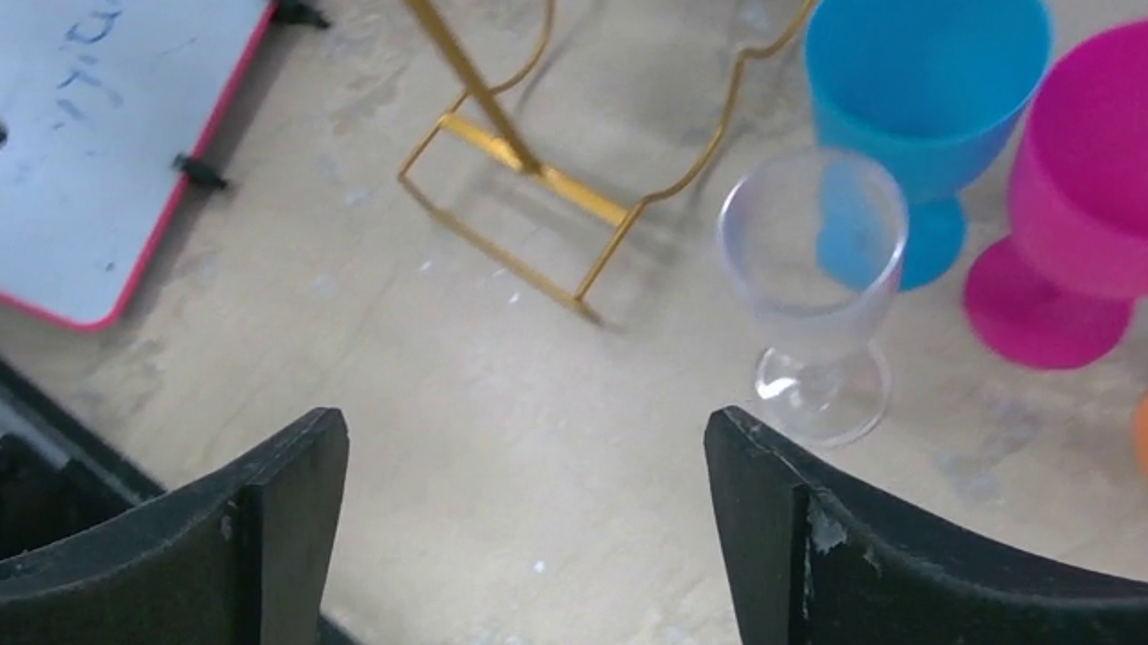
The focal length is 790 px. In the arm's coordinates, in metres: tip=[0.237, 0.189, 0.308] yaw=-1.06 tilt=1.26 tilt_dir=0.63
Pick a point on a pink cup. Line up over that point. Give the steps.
Pink cup: at (1147, 166)
Where the gripper would land: (728, 548)
Gap right in the image ≈ 0.183 m
Gap up in the image ≈ 0.129 m
Image right, in the arm's axes = (cos(yaw), sin(yaw)) = (cos(-1.06), sin(-1.06)) = (0.489, -0.872)
Image up, in the arm's axes = (-sin(yaw), cos(yaw)) = (0.872, 0.489)
Move = gap right × image right + gap up × image up = 0.183 × (0.489, -0.872) + 0.129 × (0.872, 0.489) = (0.202, -0.096) m
New position = tip + move = (0.237, 0.189) + (0.202, -0.096) = (0.439, 0.093) m
Distance to move = √(0.202² + (-0.096)²) = 0.224 m
Lined up before moving (within 0.02 m)? 0.224 ≥ 0.02, so no
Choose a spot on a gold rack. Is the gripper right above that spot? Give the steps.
Gold rack: at (574, 190)
Where the gripper would land: (728, 548)
Gap right in the image ≈ -0.065 m
Gap up in the image ≈ 0.198 m
Image right, in the arm's axes = (cos(yaw), sin(yaw)) = (cos(-1.06), sin(-1.06)) = (0.489, -0.872)
Image up, in the arm's axes = (-sin(yaw), cos(yaw)) = (0.872, 0.489)
Move = gap right × image right + gap up × image up = -0.065 × (0.489, -0.872) + 0.198 × (0.872, 0.489) = (0.141, 0.154) m
New position = tip + move = (0.237, 0.189) + (0.141, 0.154) = (0.378, 0.343) m
Distance to move = √(0.141² + 0.154²) = 0.209 m
Lined up (within 0.02 m)? 0.209 ≥ 0.02, so no
